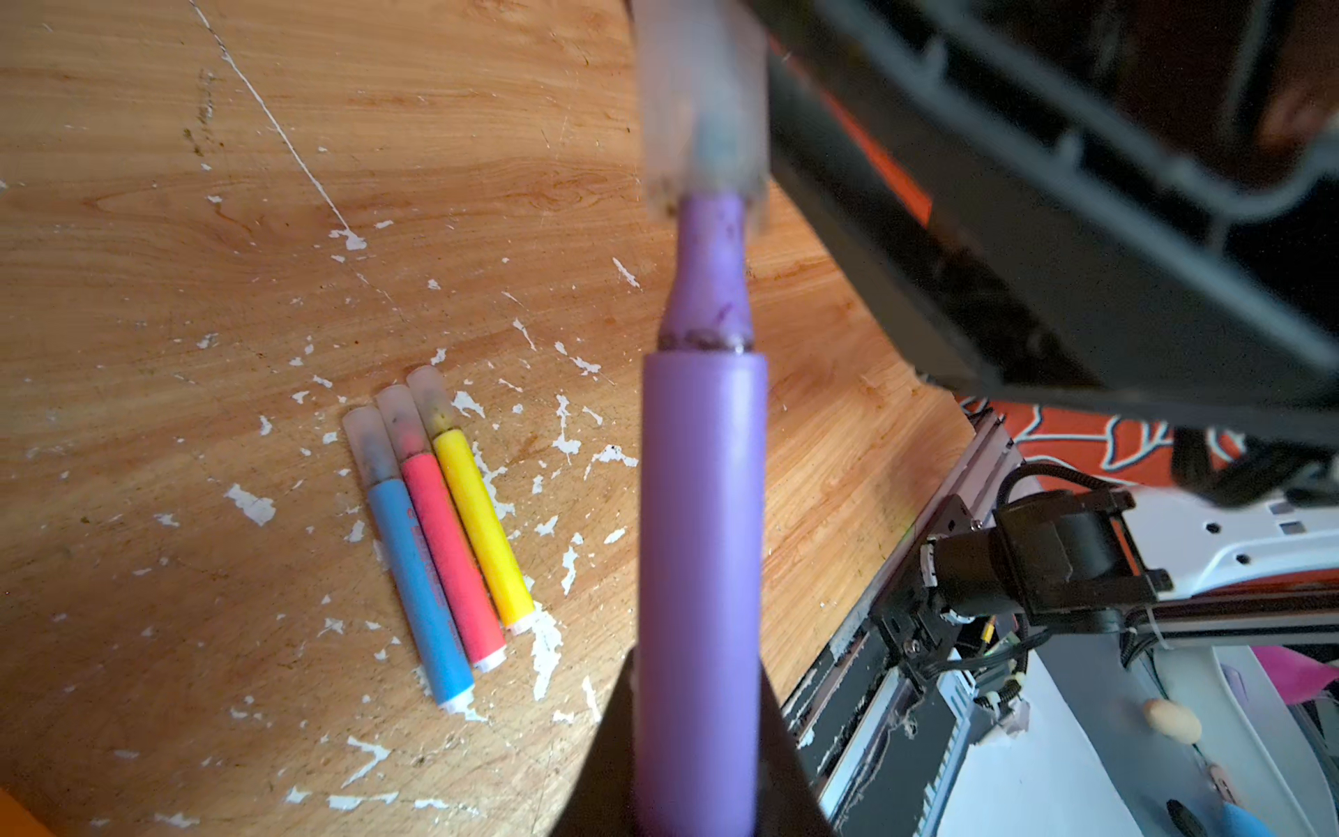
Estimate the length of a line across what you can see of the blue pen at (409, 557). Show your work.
Real size ≈ 13.7 cm
Edges: (359, 408), (461, 711)
Size in pixels = √((461 − 359)² + (711 − 408)²) = 320 px
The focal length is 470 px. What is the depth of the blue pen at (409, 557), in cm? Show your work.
Depth = focal length × real size ÷ size in pixels = 470 × 13.7 ÷ 320 = 20.1 cm
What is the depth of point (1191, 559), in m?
0.278
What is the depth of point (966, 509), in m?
0.484
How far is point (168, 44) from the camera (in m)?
0.249
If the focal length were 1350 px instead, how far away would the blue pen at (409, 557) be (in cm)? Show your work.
Depth = focal length × real size ÷ size in pixels = 1350 × 13.7 ÷ 320 = 57.8 cm
